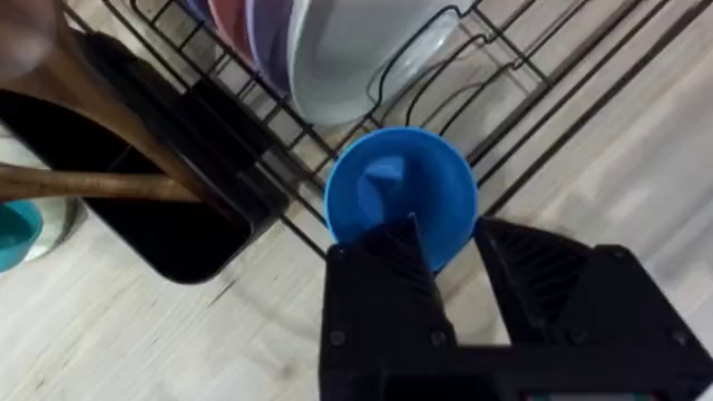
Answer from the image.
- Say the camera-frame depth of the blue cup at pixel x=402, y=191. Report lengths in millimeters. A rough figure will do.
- Roughly 292 mm
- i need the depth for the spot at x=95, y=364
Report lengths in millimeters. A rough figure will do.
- Roughly 339 mm
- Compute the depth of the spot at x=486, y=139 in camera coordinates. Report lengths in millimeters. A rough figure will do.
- Roughly 316 mm
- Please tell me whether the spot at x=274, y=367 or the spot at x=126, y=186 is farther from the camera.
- The spot at x=274, y=367
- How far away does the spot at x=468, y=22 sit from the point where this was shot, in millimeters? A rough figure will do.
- Roughly 309 mm
